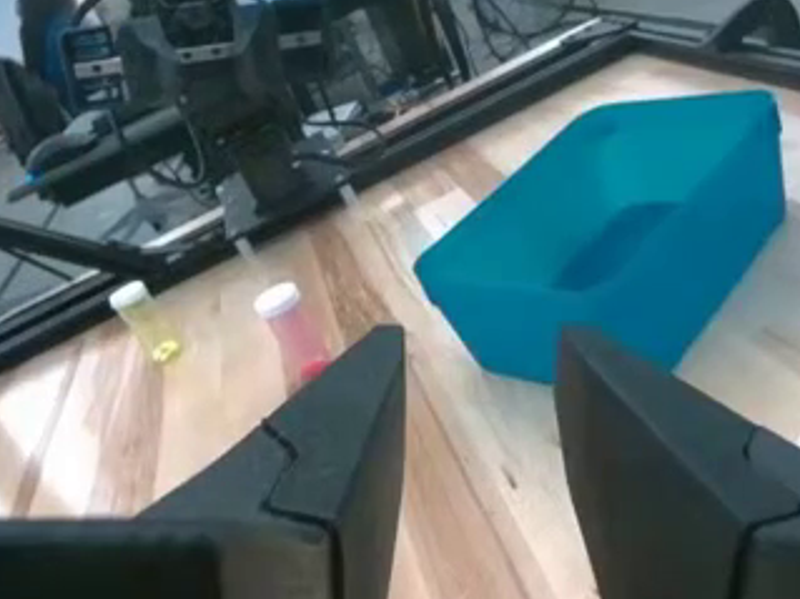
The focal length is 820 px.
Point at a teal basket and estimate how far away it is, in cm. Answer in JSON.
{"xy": [615, 236], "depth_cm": 48.6}
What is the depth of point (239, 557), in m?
0.038
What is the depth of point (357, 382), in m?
0.086
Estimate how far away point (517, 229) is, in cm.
46.2
